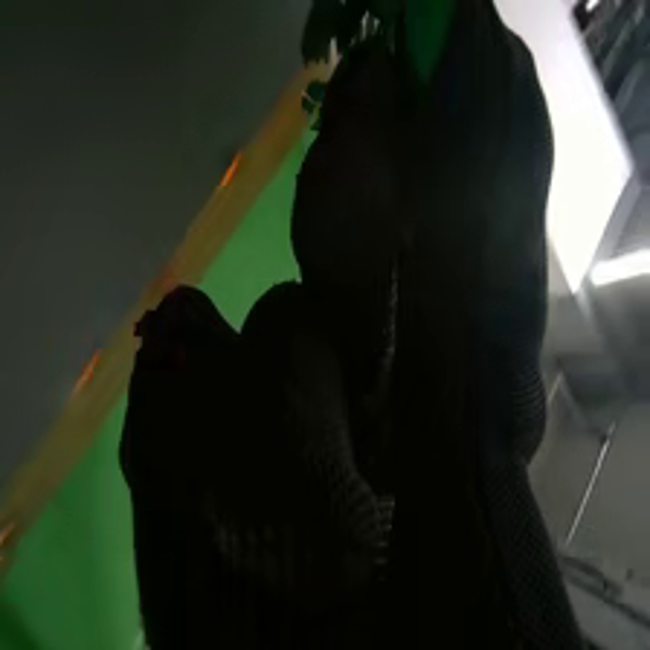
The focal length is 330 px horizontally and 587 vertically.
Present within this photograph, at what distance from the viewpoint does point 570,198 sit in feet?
7.479

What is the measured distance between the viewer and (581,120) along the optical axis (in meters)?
2.278

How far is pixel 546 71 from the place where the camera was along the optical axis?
87.20 inches

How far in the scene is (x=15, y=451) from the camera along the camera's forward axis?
9.52 inches

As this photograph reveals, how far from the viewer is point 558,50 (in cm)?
222.5

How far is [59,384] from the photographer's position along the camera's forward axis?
24.1 centimetres

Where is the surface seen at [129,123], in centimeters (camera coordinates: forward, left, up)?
(17.6, 10.8, 6.1)

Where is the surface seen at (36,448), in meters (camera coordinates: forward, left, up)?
(0.261, 0.235, -0.057)

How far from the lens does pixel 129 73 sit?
16.2 cm

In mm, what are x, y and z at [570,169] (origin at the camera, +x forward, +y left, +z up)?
(2273, -1694, 602)

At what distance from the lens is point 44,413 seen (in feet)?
0.808

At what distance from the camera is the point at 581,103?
2.273 metres
